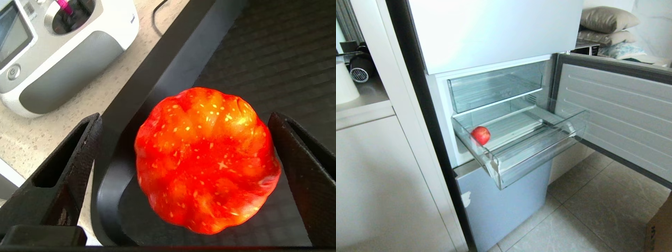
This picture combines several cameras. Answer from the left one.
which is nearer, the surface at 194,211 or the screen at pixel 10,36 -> surface at 194,211
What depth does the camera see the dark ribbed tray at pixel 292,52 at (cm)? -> 19.6
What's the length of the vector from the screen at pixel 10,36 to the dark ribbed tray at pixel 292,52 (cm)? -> 27.3
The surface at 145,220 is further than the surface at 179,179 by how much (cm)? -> 6.2
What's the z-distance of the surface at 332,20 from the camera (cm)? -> 19.9
